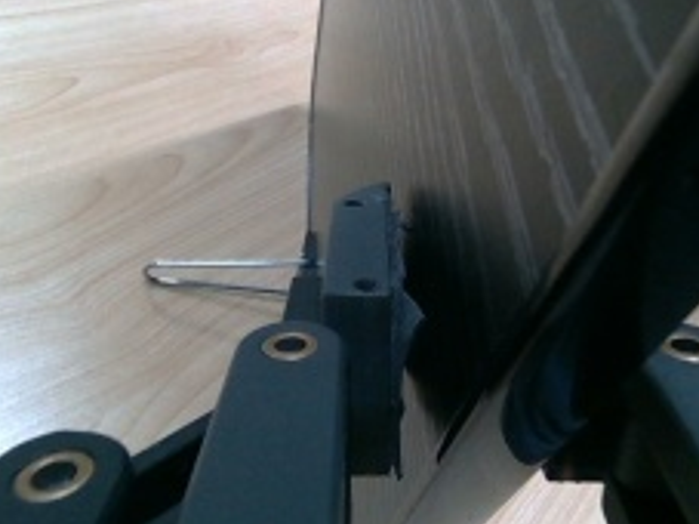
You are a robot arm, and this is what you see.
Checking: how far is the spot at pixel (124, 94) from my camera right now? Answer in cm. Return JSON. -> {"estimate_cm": 35.0}
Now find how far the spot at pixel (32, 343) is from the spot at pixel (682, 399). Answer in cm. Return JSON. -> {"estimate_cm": 24.7}
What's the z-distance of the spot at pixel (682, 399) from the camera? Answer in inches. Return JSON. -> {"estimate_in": 2.6}
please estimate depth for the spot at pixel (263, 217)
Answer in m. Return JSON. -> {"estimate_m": 0.344}
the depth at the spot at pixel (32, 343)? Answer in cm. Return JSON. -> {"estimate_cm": 26.0}
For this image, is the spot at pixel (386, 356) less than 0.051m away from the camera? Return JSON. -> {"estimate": false}
